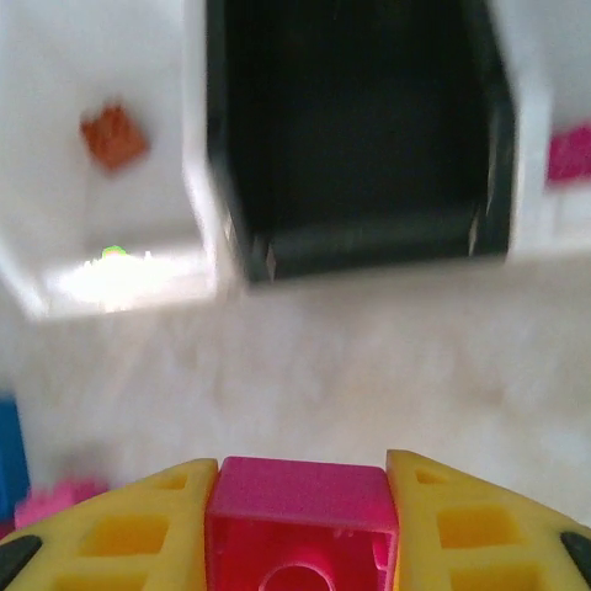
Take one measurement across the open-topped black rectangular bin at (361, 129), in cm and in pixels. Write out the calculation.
Actual span: about 12.0 cm
Edge pixels: (208, 140), (514, 137)
Apparent span = sqrt((514 - 208)^2 + (140 - 137)^2) = 306 px
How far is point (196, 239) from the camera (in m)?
0.279
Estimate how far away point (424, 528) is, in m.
0.066
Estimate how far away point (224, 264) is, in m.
0.226
